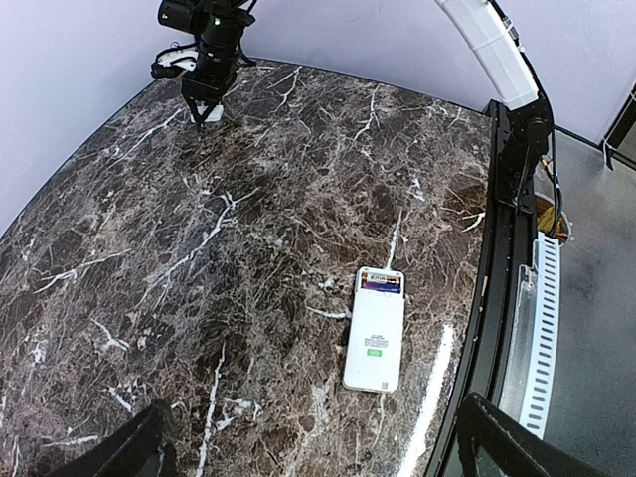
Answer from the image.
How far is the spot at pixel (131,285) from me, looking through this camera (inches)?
15.0 inches

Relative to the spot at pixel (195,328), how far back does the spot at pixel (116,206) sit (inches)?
3.9 inches

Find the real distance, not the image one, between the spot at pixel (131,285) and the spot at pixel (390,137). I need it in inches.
17.4 inches

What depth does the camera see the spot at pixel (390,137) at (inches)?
20.8 inches

